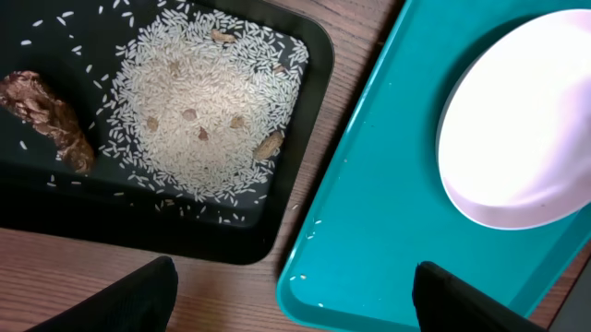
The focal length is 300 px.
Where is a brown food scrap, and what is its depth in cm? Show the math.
Location: (30, 100)
Edge pixels: (39, 132), (65, 102)
Span in the image = sqrt((65 - 39)^2 + (132 - 102)^2) = 40 px
True span ≈ 2.5 cm
Depth = focal length * true span / span in the image = 300 * 2.5 / 40 = 18.8 cm
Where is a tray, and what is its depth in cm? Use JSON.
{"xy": [384, 224], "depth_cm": 28.9}
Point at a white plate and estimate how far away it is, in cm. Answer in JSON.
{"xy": [513, 144], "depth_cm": 27.3}
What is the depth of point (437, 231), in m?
0.301
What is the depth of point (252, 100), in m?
0.228
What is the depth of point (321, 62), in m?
0.209
